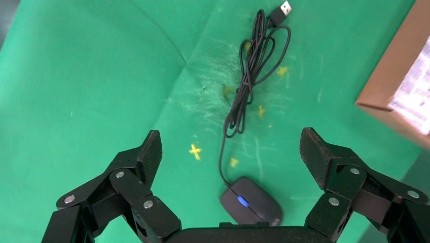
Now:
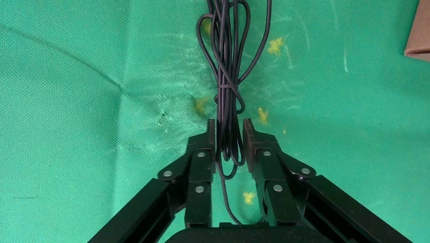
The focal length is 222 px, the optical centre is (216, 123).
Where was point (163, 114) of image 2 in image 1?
[204, 88]
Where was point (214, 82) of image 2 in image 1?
[240, 80]
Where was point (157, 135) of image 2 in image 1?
[195, 100]
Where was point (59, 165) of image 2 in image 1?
[129, 97]
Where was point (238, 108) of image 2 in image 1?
[248, 100]
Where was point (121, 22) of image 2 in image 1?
[201, 26]
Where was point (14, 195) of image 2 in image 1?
[94, 107]
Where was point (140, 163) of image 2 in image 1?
[178, 114]
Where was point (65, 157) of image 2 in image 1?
[135, 93]
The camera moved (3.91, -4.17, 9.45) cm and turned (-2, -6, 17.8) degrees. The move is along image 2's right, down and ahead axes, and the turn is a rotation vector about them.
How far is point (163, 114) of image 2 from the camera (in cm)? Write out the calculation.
In image 1: (204, 88)
Lens distortion: small
Without the rotation = (204, 88) rotated by (2, 6, -17.8) degrees = (216, 82)
Parallax in x = 216 − 163 = 53 px
Pixels from centre = 216 − 216 = 0 px
Depth = (focal length × move right − pixels from centre × move ahead) ÷ parallax = (222 × 3.91 − 0 × 9.45) ÷ 53 = (868.02 − 0) ÷ 53 = 868.02 ÷ 53 = 16.4 cm
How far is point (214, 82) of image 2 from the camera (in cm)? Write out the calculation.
In image 1: (240, 80)
Lens distortion: small
Without the rotation = (240, 80) rotated by (2, 6, -17.8) degrees = (248, 62)
Parallax in x = 248 − 214 = 34 px
Pixels from centre = 248 − 216 = 32 px
Depth = (focal length × move right − pixels from centre × move ahead) ÷ parallax = (222 × 3.91 − 32 × 9.45) ÷ 34 = (868.02 − 302.4) ÷ 34 = 565.62 ÷ 34 = 16.6 cm
